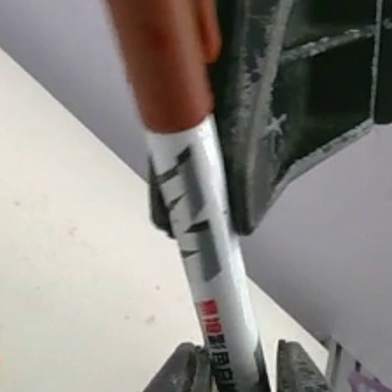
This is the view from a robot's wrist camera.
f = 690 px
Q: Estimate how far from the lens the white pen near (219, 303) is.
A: approx. 11.7cm
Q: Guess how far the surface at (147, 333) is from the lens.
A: approx. 51.2cm
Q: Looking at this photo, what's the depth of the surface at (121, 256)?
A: approx. 57.3cm
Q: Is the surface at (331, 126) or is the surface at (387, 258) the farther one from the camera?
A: the surface at (387, 258)
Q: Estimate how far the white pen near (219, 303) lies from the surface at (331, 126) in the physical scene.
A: approx. 6.6cm
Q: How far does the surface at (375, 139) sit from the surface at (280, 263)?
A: approx. 16.8cm
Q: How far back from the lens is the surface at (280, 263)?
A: approx. 74.7cm
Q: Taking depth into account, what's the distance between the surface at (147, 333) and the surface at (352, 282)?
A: approx. 30.2cm
